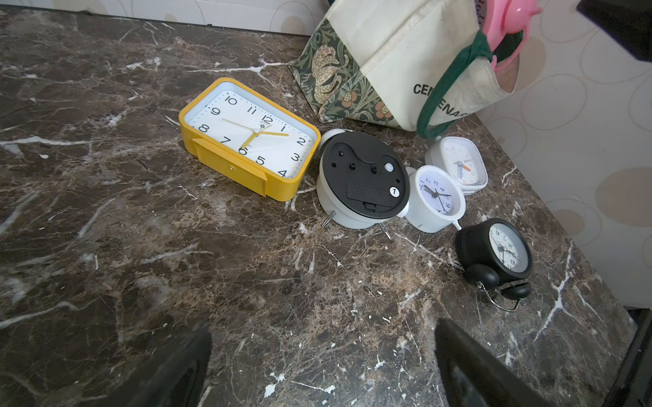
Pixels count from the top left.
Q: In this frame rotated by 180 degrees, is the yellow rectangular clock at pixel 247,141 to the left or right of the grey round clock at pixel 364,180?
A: right
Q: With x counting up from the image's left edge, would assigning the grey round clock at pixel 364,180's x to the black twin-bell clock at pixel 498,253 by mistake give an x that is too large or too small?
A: too small
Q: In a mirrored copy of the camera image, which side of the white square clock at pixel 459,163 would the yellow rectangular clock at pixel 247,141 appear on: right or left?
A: right
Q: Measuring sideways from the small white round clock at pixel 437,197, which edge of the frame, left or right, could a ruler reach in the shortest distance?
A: right
